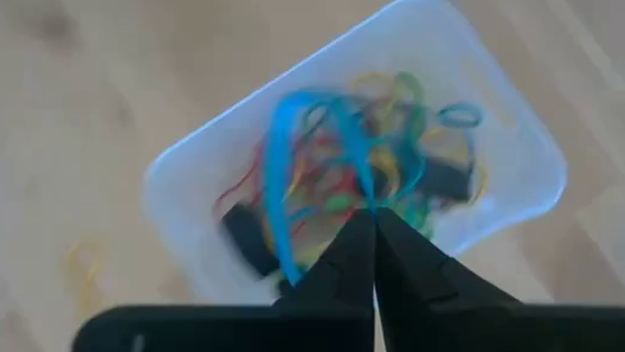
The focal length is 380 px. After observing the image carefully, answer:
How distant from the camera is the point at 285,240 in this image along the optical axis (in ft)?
0.859

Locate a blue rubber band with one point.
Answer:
(358, 153)

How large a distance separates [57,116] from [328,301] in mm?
310

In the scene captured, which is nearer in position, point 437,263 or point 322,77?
point 437,263

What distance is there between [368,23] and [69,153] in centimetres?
24.5

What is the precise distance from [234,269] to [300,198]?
0.230 ft

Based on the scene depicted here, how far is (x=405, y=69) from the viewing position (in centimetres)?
28.6

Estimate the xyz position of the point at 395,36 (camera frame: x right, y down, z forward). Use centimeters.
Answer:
(6.4, -10.7, 28.9)

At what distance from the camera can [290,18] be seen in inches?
11.55

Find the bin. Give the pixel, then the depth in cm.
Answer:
(516, 136), 27.8 cm

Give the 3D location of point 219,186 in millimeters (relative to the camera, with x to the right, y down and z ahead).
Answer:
(-67, 8, 283)

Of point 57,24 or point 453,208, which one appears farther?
point 57,24

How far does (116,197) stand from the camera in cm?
28.5

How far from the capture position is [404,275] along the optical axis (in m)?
0.070

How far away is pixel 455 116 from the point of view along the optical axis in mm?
281

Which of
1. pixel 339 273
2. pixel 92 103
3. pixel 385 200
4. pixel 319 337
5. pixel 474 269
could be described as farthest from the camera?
pixel 92 103

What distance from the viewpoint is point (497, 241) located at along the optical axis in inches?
10.72

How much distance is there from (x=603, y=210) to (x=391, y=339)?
27.5 cm

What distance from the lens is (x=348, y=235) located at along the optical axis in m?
0.085
